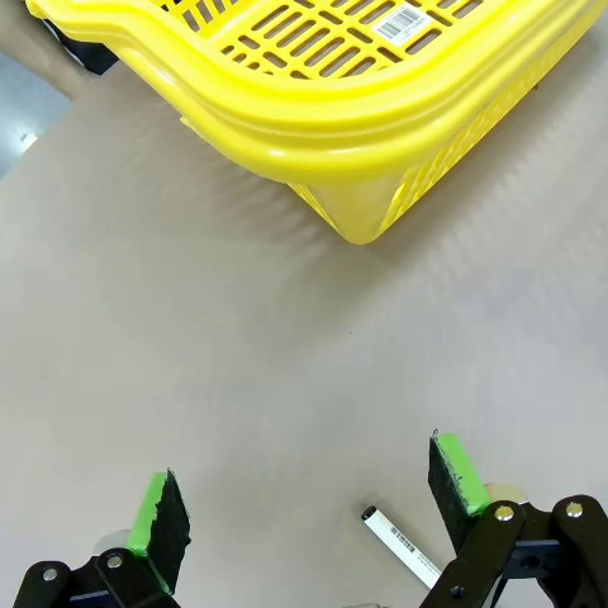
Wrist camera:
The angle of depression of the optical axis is 79 degrees.
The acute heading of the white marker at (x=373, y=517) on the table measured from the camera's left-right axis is 47 degrees.
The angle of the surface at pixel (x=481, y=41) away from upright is 83 degrees.
